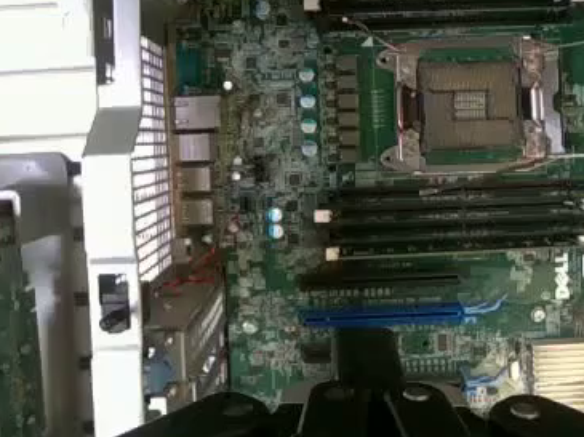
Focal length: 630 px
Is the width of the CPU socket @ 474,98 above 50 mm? Yes
